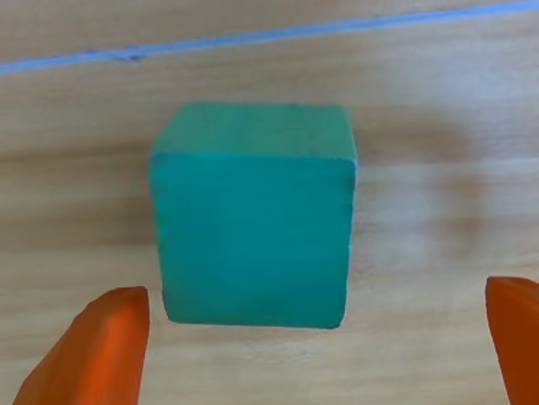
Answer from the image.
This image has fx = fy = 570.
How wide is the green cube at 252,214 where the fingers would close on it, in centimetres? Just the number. 4.0
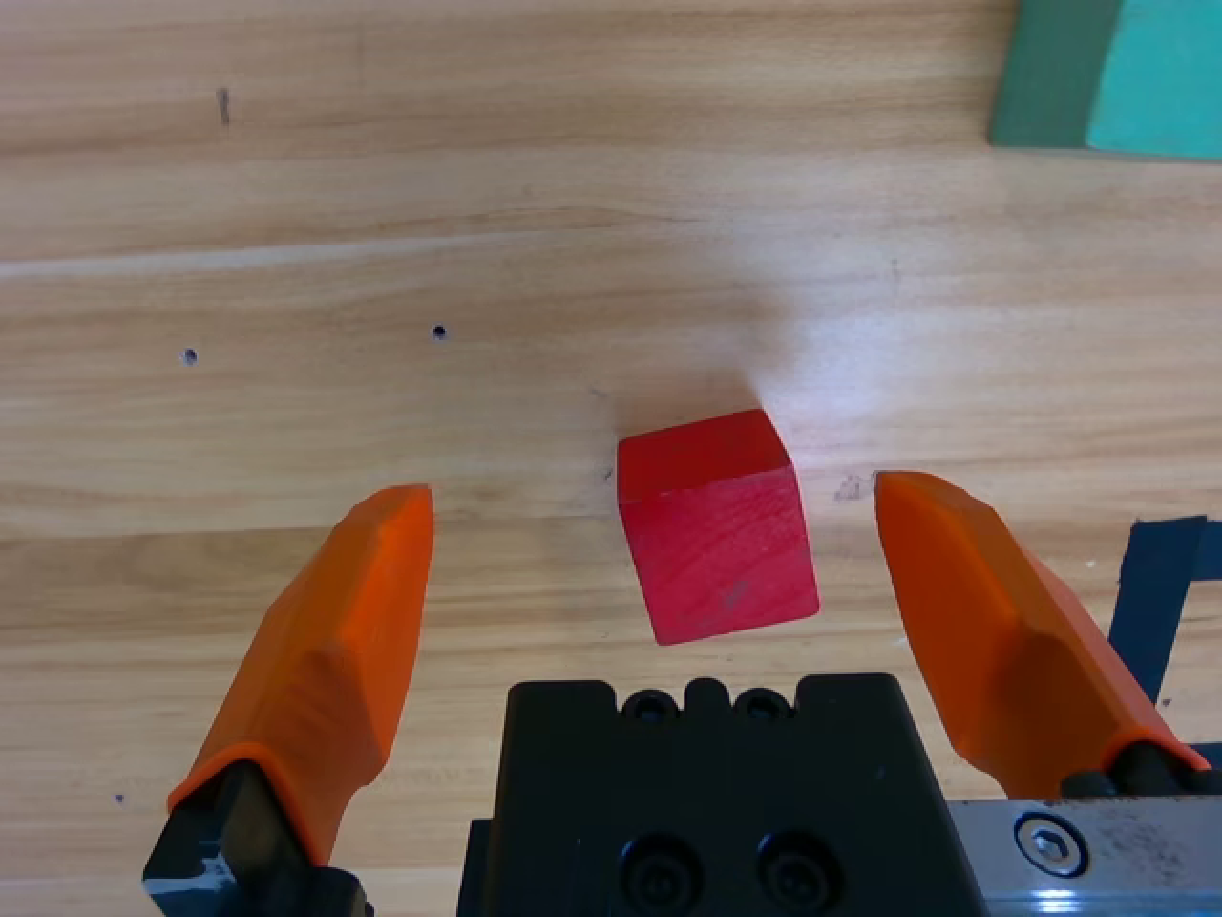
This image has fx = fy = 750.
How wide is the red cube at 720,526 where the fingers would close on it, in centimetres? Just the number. 3.9
